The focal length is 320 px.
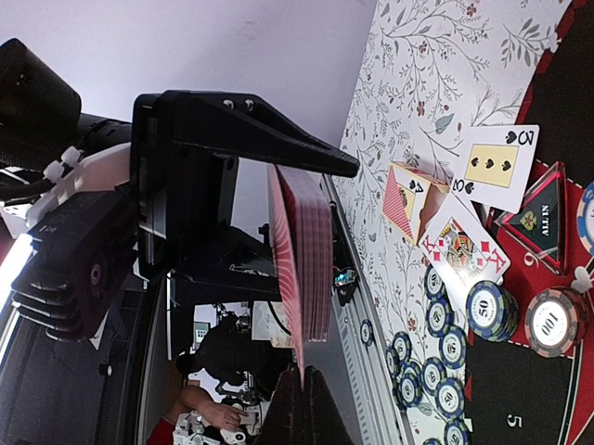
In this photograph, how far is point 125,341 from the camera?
4.611m

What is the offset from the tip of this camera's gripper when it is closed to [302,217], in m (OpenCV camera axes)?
(0.000, -0.053, 0.002)

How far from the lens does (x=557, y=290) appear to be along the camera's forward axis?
0.133 meters

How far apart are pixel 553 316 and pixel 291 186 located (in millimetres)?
162

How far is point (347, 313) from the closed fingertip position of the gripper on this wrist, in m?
0.428

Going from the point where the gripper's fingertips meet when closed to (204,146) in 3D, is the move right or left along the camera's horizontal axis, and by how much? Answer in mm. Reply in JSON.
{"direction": "left", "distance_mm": 39}

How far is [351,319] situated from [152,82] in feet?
1.856

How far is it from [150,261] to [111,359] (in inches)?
196.30

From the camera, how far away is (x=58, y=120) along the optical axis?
0.132m

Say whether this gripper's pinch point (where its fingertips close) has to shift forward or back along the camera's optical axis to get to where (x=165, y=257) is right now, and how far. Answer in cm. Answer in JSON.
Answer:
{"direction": "forward", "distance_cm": 7.0}

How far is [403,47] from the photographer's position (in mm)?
352

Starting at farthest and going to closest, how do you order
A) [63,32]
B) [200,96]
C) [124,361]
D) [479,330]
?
[124,361], [63,32], [479,330], [200,96]

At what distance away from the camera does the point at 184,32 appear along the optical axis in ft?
1.575

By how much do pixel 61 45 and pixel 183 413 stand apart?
1.126 meters

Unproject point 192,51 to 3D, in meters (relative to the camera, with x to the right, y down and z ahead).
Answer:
(-0.197, -0.314, 0.507)

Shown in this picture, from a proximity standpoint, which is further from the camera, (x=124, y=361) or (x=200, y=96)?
(x=124, y=361)

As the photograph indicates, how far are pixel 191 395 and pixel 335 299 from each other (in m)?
0.725

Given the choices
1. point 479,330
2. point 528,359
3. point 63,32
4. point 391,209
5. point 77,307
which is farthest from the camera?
point 63,32

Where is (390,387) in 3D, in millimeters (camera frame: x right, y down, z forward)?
(113, 206, 342)

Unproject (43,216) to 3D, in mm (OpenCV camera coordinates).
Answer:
(-81, -1, 78)

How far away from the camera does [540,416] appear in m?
0.135

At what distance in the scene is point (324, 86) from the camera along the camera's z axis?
583mm

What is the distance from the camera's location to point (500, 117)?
203 mm

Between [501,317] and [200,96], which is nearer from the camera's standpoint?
[200,96]

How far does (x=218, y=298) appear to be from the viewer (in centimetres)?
15.4

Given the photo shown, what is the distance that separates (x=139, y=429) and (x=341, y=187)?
15.317 ft
